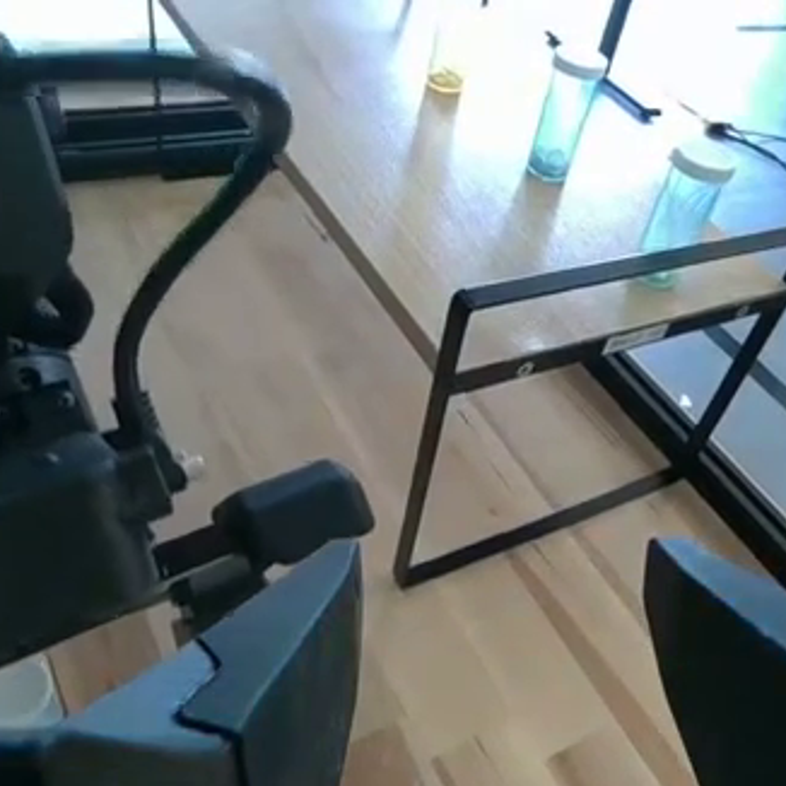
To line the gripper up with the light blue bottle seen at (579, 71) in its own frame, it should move 2.1 inches to the right and 3.5 inches up.
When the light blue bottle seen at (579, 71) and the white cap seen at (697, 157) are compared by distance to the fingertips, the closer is the white cap.
